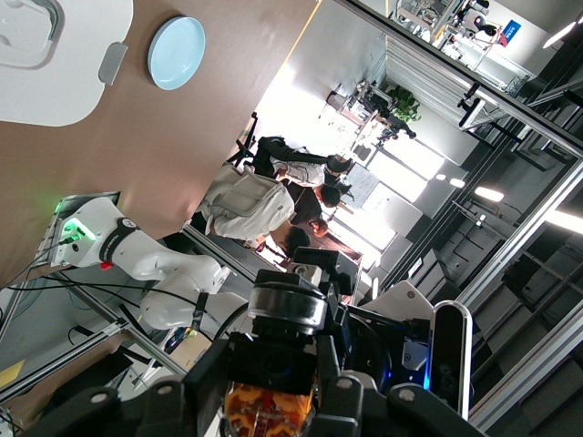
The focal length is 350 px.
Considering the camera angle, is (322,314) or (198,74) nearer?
(322,314)

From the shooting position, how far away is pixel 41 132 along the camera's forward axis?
0.679m

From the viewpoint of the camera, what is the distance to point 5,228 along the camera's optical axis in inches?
29.44

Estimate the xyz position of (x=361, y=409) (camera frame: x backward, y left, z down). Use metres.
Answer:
(-0.104, -0.020, 0.056)

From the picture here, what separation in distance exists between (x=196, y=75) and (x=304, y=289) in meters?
0.988

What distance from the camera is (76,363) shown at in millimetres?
1542

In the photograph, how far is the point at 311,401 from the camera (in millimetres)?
163

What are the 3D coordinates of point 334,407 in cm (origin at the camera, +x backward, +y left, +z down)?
(-10.2, -1.2, 5.4)

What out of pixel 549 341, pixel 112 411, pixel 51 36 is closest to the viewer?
pixel 112 411

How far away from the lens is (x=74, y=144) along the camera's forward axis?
76.9 centimetres

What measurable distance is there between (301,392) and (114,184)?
0.990 m

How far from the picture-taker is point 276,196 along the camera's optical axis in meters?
2.101

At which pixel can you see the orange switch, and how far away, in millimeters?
[270,407], 146 millimeters

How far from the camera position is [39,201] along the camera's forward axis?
78.6cm

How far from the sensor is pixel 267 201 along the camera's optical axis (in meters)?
2.077

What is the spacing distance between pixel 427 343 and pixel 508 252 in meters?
1.236

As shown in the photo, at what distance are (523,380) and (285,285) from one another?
907 mm

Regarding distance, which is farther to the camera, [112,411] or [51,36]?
[51,36]
